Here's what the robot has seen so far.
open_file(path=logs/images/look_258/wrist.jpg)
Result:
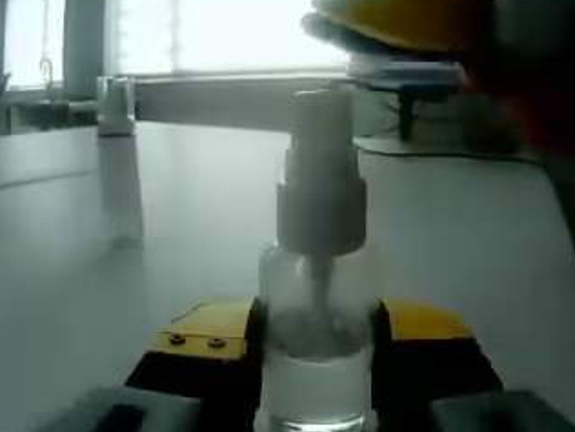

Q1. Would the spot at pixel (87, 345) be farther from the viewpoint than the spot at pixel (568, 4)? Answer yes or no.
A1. Yes

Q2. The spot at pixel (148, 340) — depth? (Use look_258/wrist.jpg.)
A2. 171 millimetres

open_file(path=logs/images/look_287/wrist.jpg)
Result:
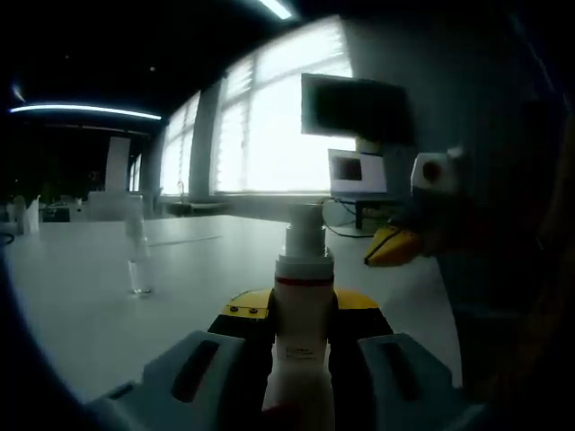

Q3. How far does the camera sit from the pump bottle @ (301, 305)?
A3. 82 millimetres

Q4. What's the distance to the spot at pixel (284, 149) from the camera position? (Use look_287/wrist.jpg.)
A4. 1562 millimetres

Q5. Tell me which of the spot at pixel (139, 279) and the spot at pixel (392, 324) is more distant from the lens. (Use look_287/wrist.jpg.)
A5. The spot at pixel (139, 279)

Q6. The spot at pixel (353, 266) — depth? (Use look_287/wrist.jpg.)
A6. 318 millimetres

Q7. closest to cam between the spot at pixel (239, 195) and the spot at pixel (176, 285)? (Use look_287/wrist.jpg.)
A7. The spot at pixel (176, 285)

